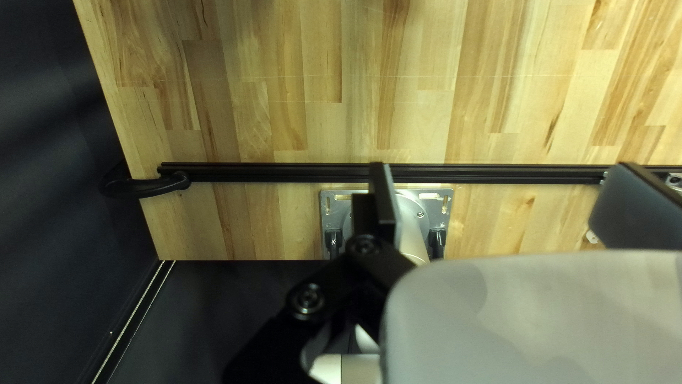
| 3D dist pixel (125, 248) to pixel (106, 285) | 75 millimetres |
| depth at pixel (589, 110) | 469 millimetres |
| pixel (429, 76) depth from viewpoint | 448 millimetres |
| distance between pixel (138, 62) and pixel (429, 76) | 346 millimetres |
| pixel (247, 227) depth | 569 millimetres |
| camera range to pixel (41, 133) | 487 millimetres |
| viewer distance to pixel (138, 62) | 444 millimetres |
